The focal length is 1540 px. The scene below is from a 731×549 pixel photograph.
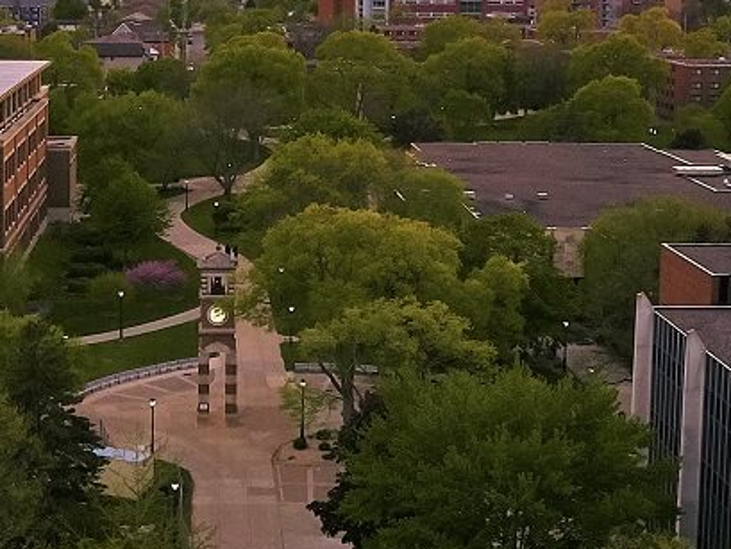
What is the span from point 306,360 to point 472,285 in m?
7.14

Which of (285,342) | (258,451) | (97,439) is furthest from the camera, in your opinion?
(285,342)

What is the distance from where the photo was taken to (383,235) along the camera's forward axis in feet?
203

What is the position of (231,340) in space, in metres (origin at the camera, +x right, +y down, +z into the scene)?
(-5.60, 2.74, 63.89)

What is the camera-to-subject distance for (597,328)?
70624 millimetres

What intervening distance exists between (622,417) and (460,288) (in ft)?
61.4

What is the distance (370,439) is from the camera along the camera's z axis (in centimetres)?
4254

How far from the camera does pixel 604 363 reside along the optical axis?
69528 mm

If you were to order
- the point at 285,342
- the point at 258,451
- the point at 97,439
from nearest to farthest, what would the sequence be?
the point at 97,439
the point at 258,451
the point at 285,342

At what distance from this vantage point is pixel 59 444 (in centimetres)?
4552

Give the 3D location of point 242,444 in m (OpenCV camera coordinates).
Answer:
(-4.80, 6.54, 59.56)

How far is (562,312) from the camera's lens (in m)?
68.6

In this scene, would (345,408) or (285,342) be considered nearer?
(345,408)

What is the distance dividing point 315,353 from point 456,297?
6753 mm

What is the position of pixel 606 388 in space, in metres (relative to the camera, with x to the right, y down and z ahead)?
(6.20, 2.94, 41.02)

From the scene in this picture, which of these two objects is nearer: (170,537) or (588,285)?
(170,537)

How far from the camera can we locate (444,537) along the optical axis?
37.2m

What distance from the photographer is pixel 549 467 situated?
37111 millimetres

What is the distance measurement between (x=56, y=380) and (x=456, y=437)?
45.6ft

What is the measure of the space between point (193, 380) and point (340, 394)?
943cm

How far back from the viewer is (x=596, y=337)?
71342 mm

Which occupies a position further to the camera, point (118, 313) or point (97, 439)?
point (118, 313)

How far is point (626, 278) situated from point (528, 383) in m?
30.4
